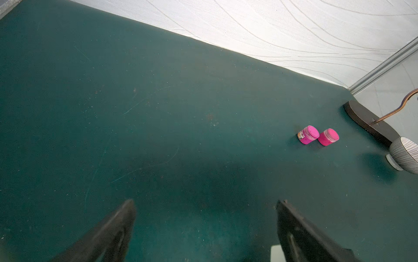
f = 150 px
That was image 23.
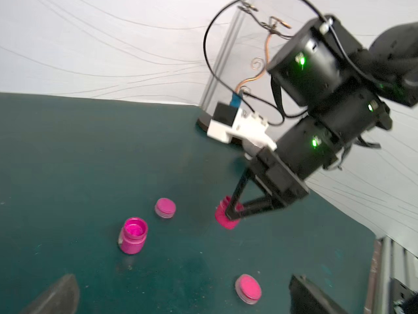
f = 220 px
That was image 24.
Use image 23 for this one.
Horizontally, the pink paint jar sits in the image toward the right.
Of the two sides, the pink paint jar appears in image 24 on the left.
